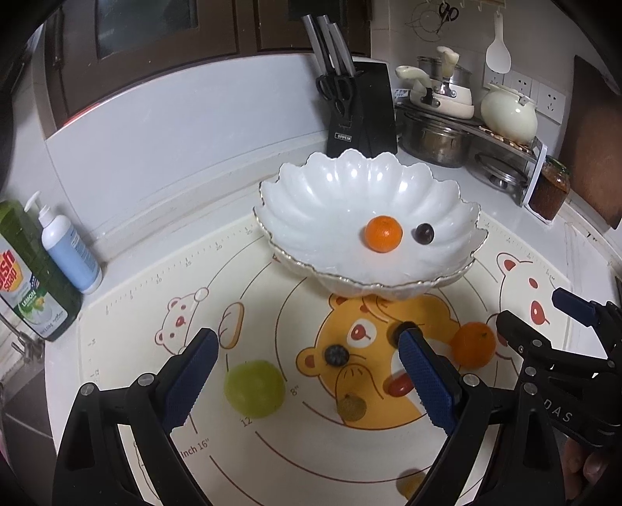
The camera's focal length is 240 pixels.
Measured in 3D, the distance from pixel (383, 281) to pixel (441, 285) is 2.8 in.
From the viewpoint of this photo, pixel (464, 301) is 9.3 in away.
Taking depth into account, pixel (287, 144) and pixel (373, 125) are 7.0 in apart.
Between pixel (201, 234) and pixel (441, 285), the nearer to the camera turns out to be pixel (441, 285).
The distance between the lens and pixel (424, 129) is 17.9 in.
Comparing pixel (383, 281) and pixel (287, 144), the smaller distance from the camera belongs to pixel (383, 281).
Looking through the camera, pixel (373, 125) is about 15.8 in away.
The actual distance between pixel (464, 301) and pixel (201, 234) is close to 14.8 in.
